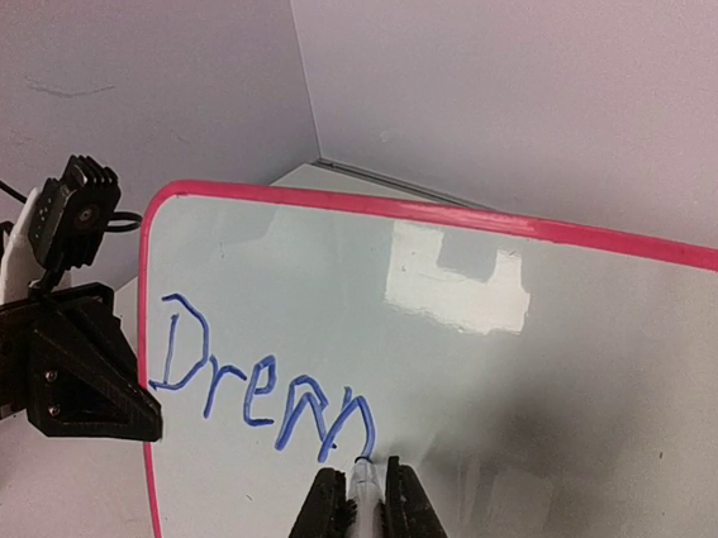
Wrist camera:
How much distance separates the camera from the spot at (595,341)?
10.6 cm
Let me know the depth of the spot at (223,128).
61.9 cm
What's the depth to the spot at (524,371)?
11.5 cm
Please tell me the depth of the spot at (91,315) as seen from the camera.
20.4 cm
